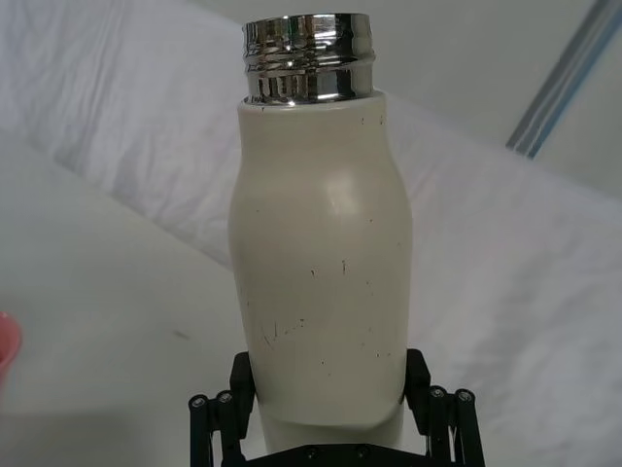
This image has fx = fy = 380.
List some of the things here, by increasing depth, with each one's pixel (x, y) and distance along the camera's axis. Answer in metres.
- pink cup: [10, 330], 0.213 m
- white cloth: [517, 273], 0.488 m

